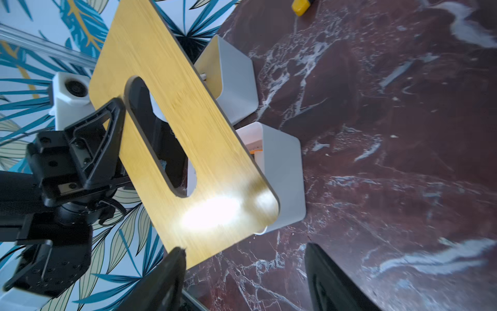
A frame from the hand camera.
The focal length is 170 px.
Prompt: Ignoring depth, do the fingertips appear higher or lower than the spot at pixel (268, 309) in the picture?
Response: Higher

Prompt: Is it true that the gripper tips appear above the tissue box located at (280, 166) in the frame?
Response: No

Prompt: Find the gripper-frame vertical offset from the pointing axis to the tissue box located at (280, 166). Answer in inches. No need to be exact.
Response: 1 inch down

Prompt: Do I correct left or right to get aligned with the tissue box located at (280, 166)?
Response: Right

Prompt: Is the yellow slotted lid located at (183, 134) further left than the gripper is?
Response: Yes

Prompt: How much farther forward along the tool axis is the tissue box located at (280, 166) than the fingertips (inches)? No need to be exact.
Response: About 5 inches

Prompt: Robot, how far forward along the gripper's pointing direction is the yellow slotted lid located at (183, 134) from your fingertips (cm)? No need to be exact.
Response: About 7 centimeters

